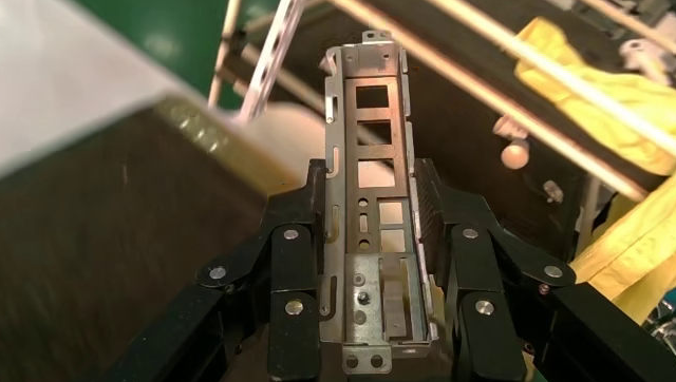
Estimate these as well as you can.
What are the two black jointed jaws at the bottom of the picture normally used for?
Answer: Gripping and holding objects
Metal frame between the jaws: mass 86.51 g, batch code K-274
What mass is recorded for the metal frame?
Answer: The recorded mass of the metal frame is 86.51 g.
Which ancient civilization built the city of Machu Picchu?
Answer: Machu Picchu was built by the Inca civilization.
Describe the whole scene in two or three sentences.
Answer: Two black gripper jaws hold a long, narrow metal frame with rectangular cutouts. Behind it are dark surfaces, several pale rods and a patch of green. Bright yellow material is bunched up on the right side.
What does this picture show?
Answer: It shows a black two-jaw gripper holding a long metal frame with cutouts above a cluttered work area.
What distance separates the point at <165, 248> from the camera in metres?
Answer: 0.377 m
